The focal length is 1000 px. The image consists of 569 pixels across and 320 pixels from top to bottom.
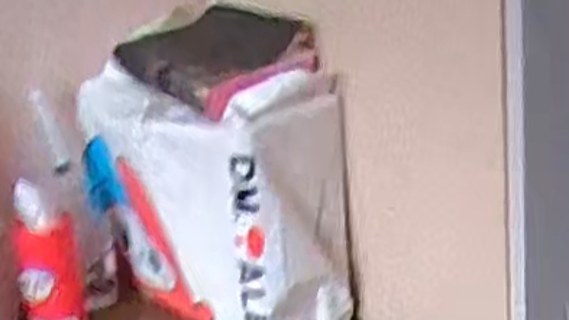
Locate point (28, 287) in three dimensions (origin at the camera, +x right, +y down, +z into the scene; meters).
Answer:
(-0.283, 0.140, 1.149)

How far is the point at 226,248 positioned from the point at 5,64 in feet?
1.329

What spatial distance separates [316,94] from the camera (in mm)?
1064

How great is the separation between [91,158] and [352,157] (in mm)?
316

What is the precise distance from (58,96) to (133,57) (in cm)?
12.4

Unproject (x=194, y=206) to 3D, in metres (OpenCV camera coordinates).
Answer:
(-0.093, 0.048, 1.056)

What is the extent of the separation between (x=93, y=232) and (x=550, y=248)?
1.877 feet

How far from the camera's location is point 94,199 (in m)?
1.219

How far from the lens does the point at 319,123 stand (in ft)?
3.488

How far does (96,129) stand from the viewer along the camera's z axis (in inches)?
45.67

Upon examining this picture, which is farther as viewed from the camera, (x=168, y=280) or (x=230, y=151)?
(x=168, y=280)

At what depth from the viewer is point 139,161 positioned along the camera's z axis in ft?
3.543

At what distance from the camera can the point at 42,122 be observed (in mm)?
1168

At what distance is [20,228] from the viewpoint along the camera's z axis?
1.134 metres

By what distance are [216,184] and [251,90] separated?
102 millimetres

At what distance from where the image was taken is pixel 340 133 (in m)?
1.075

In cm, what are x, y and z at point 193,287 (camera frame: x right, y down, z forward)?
(-10.1, 14.1, 113.8)

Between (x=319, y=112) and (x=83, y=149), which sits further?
(x=83, y=149)

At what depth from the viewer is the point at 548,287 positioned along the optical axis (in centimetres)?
131.5

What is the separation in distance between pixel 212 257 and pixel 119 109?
0.640 feet

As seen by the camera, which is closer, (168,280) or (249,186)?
(249,186)
